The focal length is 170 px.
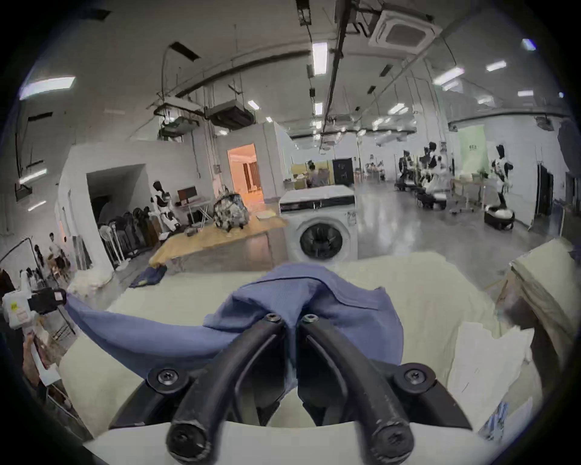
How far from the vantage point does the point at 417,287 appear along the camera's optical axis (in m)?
0.56

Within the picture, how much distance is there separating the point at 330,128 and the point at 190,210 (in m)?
6.47

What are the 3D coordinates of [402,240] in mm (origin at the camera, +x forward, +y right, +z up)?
(2146, 1623, -114)

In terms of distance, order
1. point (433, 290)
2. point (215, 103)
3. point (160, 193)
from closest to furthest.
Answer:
1. point (433, 290)
2. point (160, 193)
3. point (215, 103)

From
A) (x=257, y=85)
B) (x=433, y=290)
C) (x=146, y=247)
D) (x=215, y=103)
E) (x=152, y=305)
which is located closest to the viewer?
(x=433, y=290)

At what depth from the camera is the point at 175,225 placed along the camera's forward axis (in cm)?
331.0

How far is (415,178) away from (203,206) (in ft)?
24.47

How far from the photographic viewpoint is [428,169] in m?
2.93

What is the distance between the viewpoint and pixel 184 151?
4.96m

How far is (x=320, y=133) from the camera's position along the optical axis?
21.774 ft

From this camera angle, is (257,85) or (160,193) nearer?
(160,193)

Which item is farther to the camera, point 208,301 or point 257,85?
point 257,85

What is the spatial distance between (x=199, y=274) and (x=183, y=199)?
4.82 m

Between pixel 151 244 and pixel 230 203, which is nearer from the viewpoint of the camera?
pixel 230 203

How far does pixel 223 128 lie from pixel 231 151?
1.01 m

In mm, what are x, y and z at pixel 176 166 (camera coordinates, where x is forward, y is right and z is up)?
(4669, -3812, 2217)

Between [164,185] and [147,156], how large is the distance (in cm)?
109.4

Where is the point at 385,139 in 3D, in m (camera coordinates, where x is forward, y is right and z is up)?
(6.049, 4.113, 4.054)

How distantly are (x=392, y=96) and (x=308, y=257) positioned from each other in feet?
25.57

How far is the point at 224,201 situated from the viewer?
47.03 inches

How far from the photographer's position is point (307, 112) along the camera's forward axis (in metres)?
6.19

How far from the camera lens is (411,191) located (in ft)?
16.46

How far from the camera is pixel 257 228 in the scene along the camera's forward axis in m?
1.13
